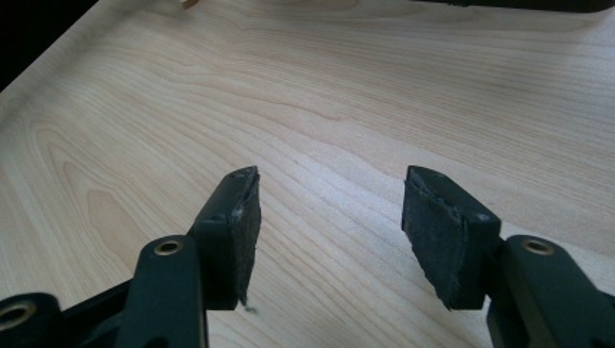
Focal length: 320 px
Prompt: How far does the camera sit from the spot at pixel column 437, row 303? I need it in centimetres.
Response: Depth: 11.9 cm.

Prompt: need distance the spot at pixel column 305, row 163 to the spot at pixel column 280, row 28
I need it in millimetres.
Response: It's about 131 mm.

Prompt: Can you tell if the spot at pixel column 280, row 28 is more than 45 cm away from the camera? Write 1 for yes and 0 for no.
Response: 0

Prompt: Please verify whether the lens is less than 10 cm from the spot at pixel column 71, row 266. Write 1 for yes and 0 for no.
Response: 0

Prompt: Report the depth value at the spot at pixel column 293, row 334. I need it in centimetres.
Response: It's roughly 13.4 cm from the lens.

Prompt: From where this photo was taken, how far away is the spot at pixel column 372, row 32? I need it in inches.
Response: Roughly 8.1 in from the viewpoint.

